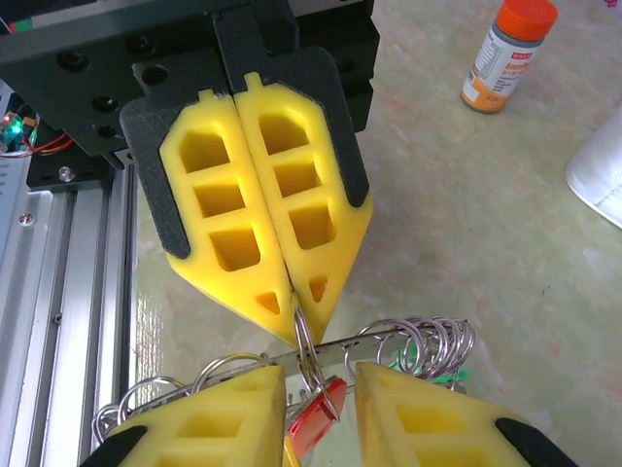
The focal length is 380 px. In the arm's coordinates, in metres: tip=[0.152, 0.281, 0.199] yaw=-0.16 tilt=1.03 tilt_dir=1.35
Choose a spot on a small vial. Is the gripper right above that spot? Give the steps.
Small vial: at (521, 26)
Going straight down, the gripper lands at: (295, 448)
Offset right in the picture ~ 0.202 m
Offset up in the picture ~ 0.334 m
Picture right, in the arm's axes = (cos(yaw), sin(yaw)) = (cos(-0.16), sin(-0.16)) = (0.987, -0.159)
Picture up, in the arm's axes = (-sin(yaw), cos(yaw)) = (0.159, 0.987)
Move = offset right * picture right + offset up * picture up = 0.202 * (0.987, -0.159) + 0.334 * (0.159, 0.987) = (0.252, 0.298) m
Target = tip + move = (0.152, 0.281) + (0.252, 0.298) = (0.404, 0.579) m
Length of the move = sqrt(0.252**2 + 0.298**2) = 0.390 m
Lined up (within 0.02 m)? 0.390 >= 0.02, so no
